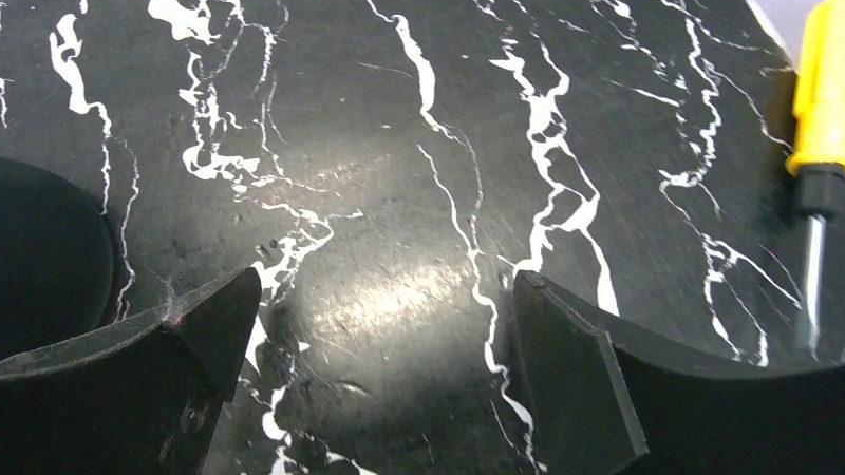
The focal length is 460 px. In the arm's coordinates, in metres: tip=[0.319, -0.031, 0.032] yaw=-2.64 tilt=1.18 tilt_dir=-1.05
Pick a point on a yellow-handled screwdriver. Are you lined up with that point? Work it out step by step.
Yellow-handled screwdriver: pixel (821, 160)
Where the gripper would land if lowered straight down: (387, 291)
Gap right in the picture ~ 0.159 m
Gap up in the picture ~ 0.042 m
Picture right, in the arm's axes = (cos(yaw), sin(yaw)) = (cos(-2.64), sin(-2.64)) = (-0.877, -0.481)
Picture up, in the arm's axes = (-sin(yaw), cos(yaw)) = (0.481, -0.877)
Move = gap right * picture right + gap up * picture up = 0.159 * (-0.877, -0.481) + 0.042 * (0.481, -0.877) = (-0.119, -0.113) m
New position = tip + move = (0.319, -0.031) + (-0.119, -0.113) = (0.200, -0.144) m
Distance to move = sqrt((-0.119)**2 + (-0.113)**2) = 0.164 m
Lined up (within 0.02 m)? 0.164 >= 0.02, so no
